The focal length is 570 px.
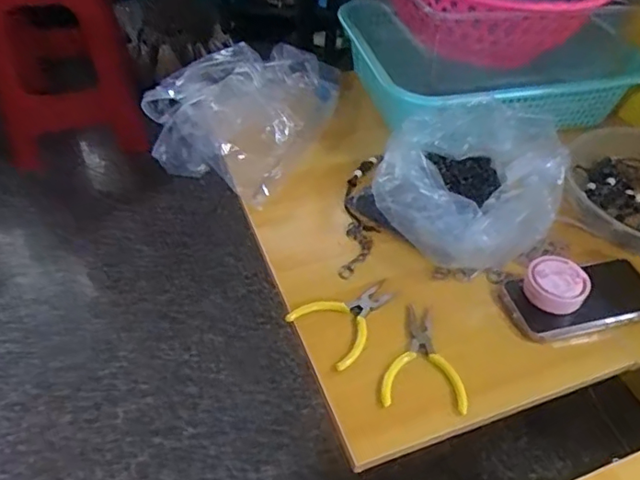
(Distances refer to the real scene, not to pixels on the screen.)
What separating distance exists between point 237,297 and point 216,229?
19.3 centimetres

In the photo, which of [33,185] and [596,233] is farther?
[33,185]

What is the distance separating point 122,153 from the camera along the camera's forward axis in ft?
5.332

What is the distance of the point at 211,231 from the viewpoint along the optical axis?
130.3cm

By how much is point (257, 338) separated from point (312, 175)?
51.0 cm

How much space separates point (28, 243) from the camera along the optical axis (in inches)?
50.84

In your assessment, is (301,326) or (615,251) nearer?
(301,326)

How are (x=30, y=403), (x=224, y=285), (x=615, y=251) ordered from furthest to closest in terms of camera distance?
(x=224, y=285), (x=30, y=403), (x=615, y=251)

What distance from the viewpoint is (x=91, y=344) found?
1.112m

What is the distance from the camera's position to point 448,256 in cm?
60.2

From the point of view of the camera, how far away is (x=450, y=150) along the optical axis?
0.703 m

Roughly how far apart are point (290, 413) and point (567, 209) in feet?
1.969

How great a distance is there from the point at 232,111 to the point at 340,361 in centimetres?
37.3

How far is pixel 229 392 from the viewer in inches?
41.47

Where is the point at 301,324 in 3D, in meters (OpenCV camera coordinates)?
(-0.018, 0.082, 0.558)

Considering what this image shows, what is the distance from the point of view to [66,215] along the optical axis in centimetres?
139.8

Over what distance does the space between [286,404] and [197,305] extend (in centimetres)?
29.2

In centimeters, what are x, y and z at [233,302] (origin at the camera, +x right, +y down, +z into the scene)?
(-18.1, 13.1, 118.8)

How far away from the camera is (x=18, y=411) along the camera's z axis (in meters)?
1.002

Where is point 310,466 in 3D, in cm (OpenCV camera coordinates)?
(-1.6, 38.3, 96.2)

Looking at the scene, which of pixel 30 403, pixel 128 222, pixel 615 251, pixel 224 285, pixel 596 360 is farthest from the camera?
pixel 128 222

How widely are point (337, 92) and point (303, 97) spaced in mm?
59
